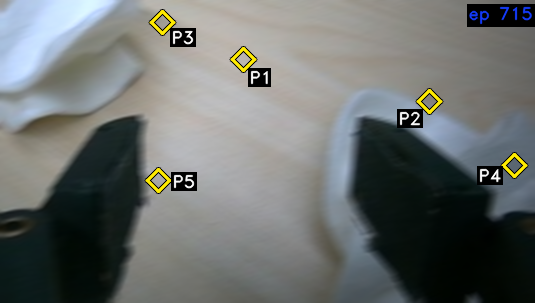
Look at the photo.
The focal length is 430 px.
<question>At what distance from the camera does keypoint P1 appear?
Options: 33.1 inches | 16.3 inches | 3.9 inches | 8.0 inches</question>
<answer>8.0 inches</answer>
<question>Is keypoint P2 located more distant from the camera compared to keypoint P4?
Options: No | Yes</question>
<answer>Yes</answer>
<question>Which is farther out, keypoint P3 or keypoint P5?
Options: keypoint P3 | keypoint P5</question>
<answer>keypoint P3</answer>
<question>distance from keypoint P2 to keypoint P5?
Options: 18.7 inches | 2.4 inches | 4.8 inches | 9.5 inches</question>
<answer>4.8 inches</answer>
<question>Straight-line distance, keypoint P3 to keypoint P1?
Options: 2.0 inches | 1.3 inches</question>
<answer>2.0 inches</answer>
